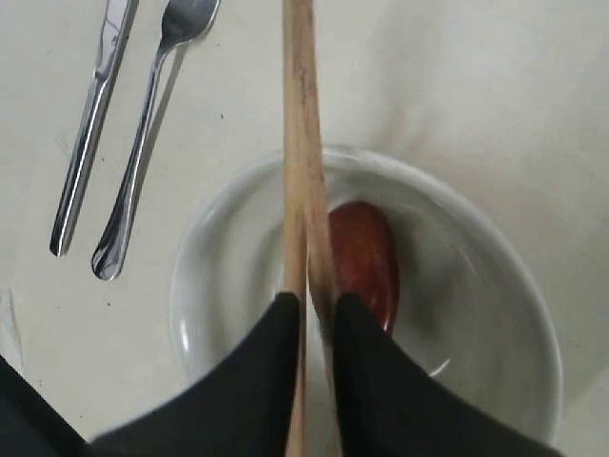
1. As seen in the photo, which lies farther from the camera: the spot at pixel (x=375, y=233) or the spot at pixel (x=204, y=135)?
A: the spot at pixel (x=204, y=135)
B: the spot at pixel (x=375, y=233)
A
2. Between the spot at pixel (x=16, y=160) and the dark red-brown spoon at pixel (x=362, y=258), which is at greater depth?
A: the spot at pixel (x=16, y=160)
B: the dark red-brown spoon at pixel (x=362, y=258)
A
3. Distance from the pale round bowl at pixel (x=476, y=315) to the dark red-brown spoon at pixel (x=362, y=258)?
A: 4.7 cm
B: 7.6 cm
A
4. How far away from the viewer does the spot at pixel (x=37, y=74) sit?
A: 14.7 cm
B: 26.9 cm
B
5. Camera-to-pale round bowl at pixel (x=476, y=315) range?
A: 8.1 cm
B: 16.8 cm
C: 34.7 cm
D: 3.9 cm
B
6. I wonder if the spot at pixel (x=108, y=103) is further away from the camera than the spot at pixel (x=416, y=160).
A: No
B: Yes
B
